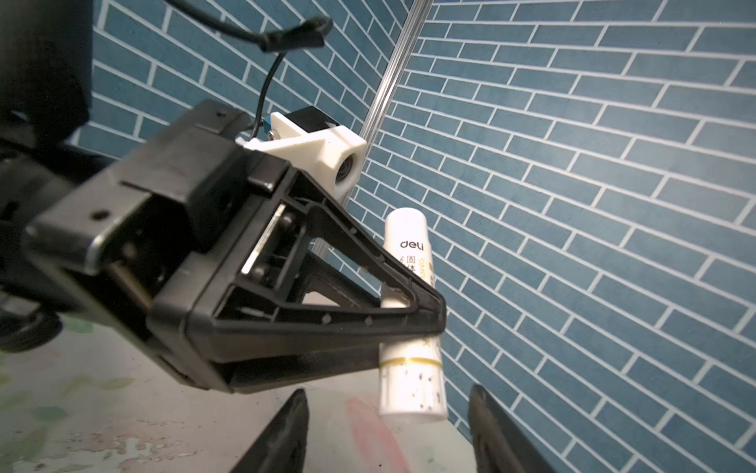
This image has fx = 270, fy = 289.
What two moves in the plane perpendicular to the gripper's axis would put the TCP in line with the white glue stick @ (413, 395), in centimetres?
Right by 1.1 cm / up by 0.4 cm.
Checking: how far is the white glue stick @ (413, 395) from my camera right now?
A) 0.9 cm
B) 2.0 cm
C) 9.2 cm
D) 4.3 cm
C)
